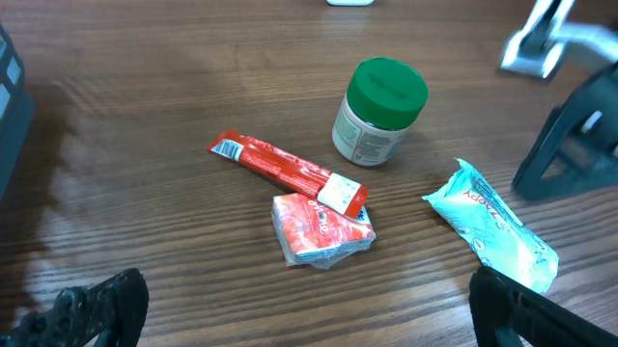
What does the red-and-white packet near (324, 186) measure across?

roughly 25 mm

What does the green-lidded jar measure across?

roughly 60 mm

What does the teal pouch measure across?

roughly 47 mm

